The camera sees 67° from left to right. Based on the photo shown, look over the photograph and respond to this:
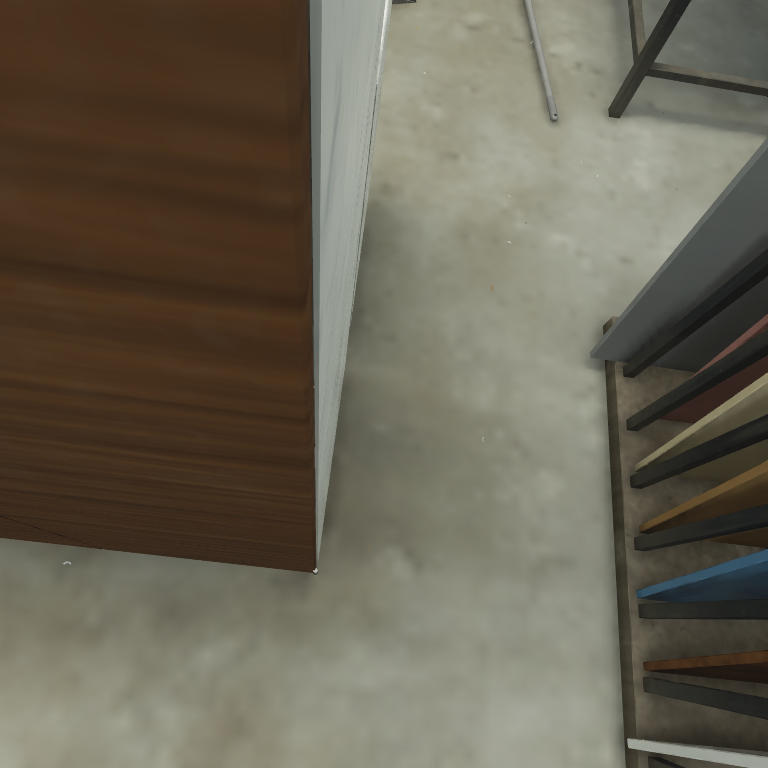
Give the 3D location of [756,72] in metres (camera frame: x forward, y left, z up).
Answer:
(2.182, -1.402, 1.173)

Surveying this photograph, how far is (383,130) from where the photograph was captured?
1.879 m

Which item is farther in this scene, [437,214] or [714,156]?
[714,156]

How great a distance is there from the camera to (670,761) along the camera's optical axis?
48.40 inches

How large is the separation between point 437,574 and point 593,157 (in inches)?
56.96

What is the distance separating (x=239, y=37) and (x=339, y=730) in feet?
4.574

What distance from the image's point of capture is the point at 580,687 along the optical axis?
132.0cm

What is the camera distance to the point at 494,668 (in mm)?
1316

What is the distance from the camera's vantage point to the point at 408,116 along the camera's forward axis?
1.913 metres

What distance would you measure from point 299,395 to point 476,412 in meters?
1.325

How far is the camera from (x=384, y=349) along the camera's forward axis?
1.586 meters

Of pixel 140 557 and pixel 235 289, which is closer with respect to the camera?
pixel 235 289

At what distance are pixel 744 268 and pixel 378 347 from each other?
0.860 meters

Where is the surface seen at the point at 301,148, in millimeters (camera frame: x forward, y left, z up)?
(124, 18, 50)

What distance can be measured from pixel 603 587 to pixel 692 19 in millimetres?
2200

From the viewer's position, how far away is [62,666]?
1.228 m

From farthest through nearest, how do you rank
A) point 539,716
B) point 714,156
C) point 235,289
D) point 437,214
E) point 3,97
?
point 714,156, point 437,214, point 539,716, point 235,289, point 3,97

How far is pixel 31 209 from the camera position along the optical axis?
0.484ft

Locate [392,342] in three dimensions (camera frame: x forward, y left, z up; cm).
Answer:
(159.7, -2.3, 11.4)

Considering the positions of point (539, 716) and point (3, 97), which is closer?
point (3, 97)

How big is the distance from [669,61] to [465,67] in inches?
31.13

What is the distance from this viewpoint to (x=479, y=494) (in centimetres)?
146.3

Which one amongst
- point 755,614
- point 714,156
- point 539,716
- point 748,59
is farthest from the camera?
point 748,59
